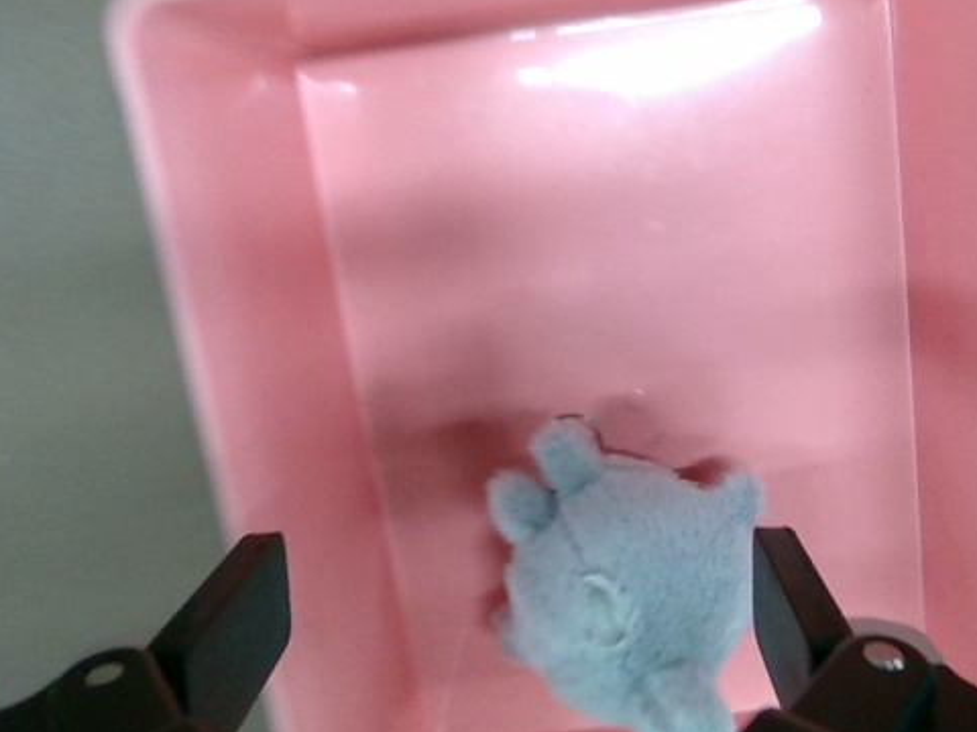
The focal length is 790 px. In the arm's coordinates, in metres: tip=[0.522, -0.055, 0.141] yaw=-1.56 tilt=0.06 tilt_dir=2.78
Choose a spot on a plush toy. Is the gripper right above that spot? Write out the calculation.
Plush toy: at (629, 578)
Where the gripper would land: (549, 345)
Error right in the image ≈ 0.028 m
Error up in the image ≈ -0.062 m
Image right, in the arm's axes = (cos(yaw), sin(yaw)) = (cos(-1.56), sin(-1.56)) = (0.011, -1.000)
Image up, in the arm's axes = (-sin(yaw), cos(yaw)) = (1.000, 0.011)
Move = error right × image right + error up × image up = 0.028 × (0.011, -1.000) + (-0.062) × (1.000, 0.011) = (-0.062, -0.029) m
New position = tip + move = (0.522, -0.055) + (-0.062, -0.029) = (0.460, -0.084) m
Length of the move = √((-0.062)² + (-0.029)²) = 0.068 m
Lined up (within 0.02 m)? 0.068 ≥ 0.02, so no
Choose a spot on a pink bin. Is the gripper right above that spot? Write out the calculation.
Pink bin: at (719, 173)
Where the gripper would land: (549, 345)
Error right in the image ≈ 0.065 m
Error up in the image ≈ 0.066 m
Image right, in the arm's axes = (cos(yaw), sin(yaw)) = (cos(-1.56), sin(-1.56)) = (0.011, -1.000)
Image up, in the arm's axes = (-sin(yaw), cos(yaw)) = (1.000, 0.011)
Move = error right × image right + error up × image up = 0.065 × (0.011, -1.000) + 0.066 × (1.000, 0.011) = (0.067, -0.064) m
New position = tip + move = (0.522, -0.055) + (0.067, -0.064) = (0.589, -0.119) m
Length of the move = √(0.067² + (-0.064)²) = 0.093 m
Lined up (within 0.02 m)? 0.093 ≥ 0.02, so no
